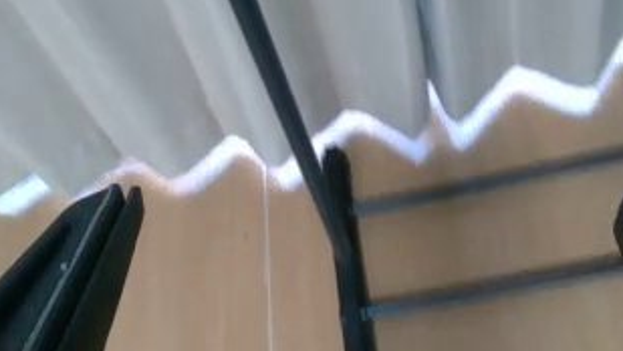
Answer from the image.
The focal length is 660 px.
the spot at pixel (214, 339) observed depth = 924 millimetres
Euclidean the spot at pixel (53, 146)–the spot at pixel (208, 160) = 240 millimetres
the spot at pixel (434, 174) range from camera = 994 millimetres
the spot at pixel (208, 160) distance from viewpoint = 1106 millimetres
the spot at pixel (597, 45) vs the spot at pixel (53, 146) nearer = the spot at pixel (597, 45)
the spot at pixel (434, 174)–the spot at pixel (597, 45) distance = 283 millimetres
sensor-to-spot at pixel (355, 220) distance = 970 millimetres
